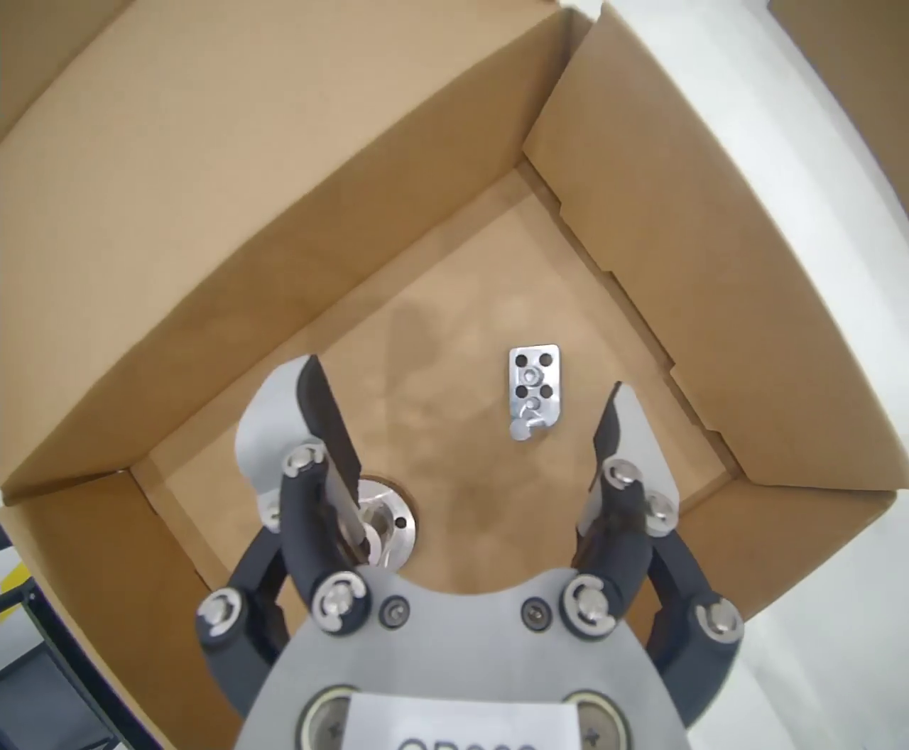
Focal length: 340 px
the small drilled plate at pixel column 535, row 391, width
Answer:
approx. 2.9 cm
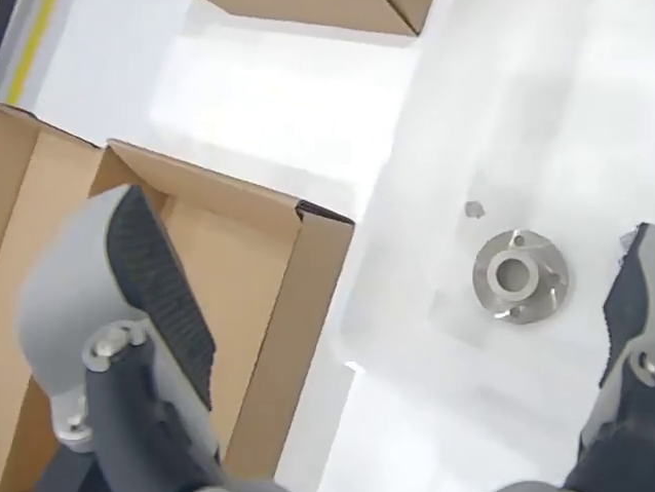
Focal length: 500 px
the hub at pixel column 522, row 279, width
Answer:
approx. 5.5 cm
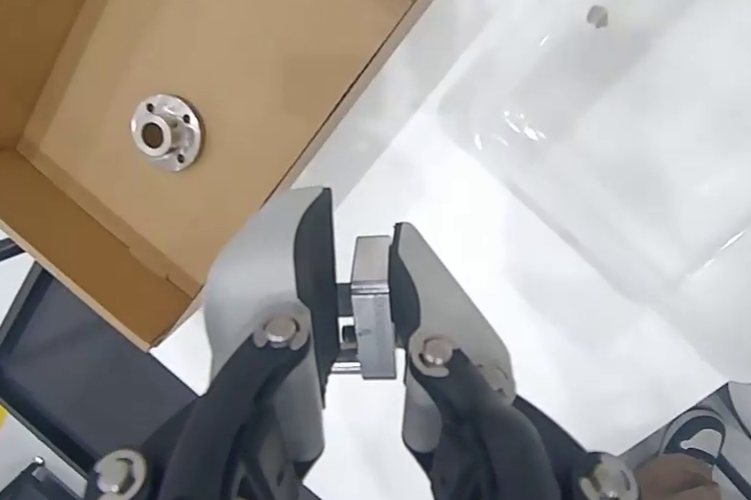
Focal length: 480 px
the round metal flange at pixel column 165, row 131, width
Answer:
approx. 5.9 cm
